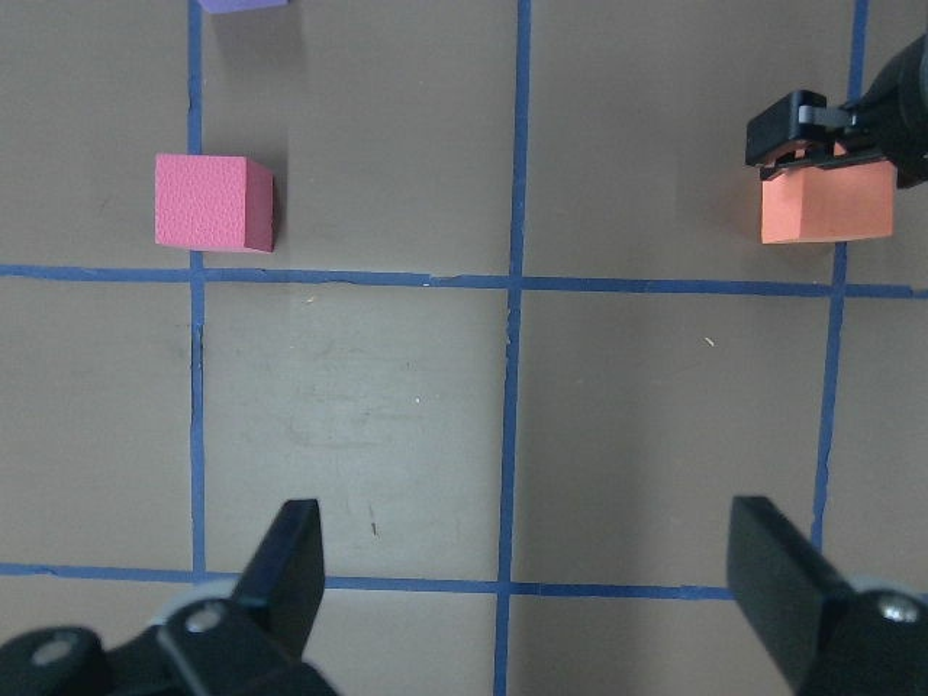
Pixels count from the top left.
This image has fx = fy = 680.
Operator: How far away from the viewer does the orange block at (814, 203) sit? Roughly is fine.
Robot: Close to 44 cm.
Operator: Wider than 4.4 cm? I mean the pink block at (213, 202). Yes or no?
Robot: yes
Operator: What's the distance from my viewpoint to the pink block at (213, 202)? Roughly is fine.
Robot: Around 45 cm.
